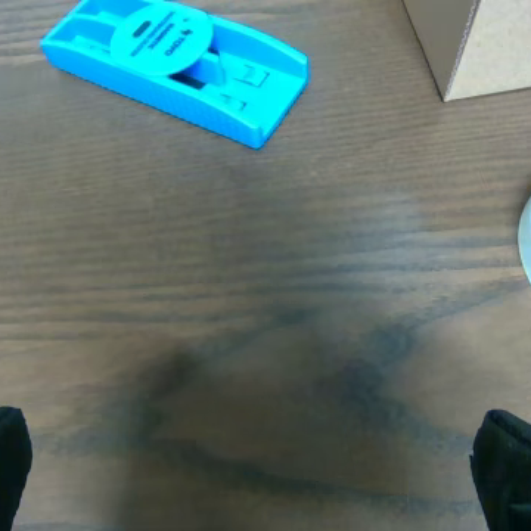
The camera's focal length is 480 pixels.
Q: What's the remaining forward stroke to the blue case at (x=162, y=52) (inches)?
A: 7.4
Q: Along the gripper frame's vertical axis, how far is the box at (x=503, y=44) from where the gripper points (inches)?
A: 2.7 up
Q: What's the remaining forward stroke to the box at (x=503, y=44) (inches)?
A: 6.4
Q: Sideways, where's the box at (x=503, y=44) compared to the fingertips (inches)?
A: 4.5 to the right
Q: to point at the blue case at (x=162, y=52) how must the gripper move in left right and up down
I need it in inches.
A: 1.6 to the left; 2.5 up
